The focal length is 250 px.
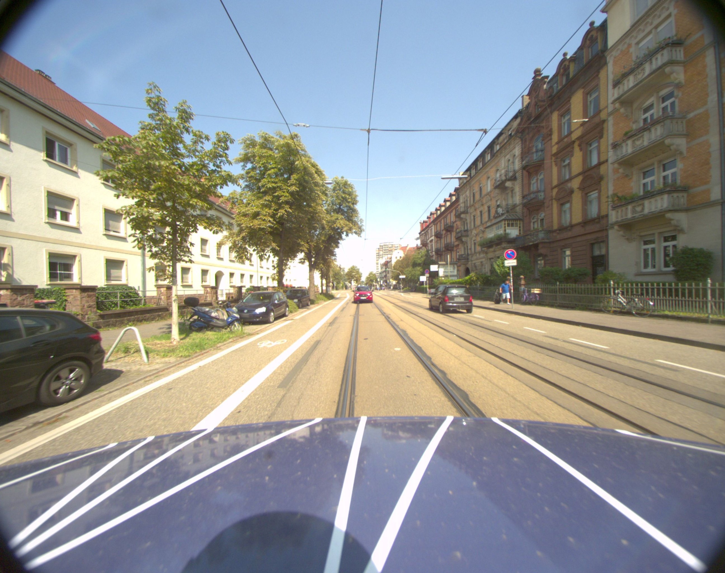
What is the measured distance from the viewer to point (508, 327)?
29.8 feet

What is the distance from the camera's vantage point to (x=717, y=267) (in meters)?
11.9

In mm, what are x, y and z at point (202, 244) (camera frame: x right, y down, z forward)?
(-15653, -4375, 24631)

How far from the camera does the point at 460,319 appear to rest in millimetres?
11089

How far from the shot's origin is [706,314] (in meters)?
8.18

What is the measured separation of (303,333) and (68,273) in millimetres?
14276

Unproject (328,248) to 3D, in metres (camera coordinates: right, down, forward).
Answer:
(-4.11, -4.64, 29.28)

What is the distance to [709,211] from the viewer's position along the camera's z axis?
40.0 ft

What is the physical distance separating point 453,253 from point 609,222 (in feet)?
97.5

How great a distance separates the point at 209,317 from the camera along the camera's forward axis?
8.79 m

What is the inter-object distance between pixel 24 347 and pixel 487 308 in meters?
18.3

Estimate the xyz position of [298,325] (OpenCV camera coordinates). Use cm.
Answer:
(-296, 165, 1156)

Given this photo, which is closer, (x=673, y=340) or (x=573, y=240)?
(x=673, y=340)

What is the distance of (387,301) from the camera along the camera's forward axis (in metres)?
23.0

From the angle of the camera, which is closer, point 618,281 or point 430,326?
point 430,326

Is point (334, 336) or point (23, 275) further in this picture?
point (23, 275)

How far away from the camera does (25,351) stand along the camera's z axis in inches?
133

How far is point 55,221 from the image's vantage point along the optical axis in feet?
42.1

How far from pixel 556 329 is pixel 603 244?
15.6 metres

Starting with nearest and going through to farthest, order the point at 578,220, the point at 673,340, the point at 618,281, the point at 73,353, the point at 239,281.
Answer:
the point at 73,353 → the point at 673,340 → the point at 618,281 → the point at 578,220 → the point at 239,281

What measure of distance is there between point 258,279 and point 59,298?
29509mm

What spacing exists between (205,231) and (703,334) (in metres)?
14.5

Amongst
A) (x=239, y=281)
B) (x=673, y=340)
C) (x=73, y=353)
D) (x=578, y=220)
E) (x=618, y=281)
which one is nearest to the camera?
(x=73, y=353)
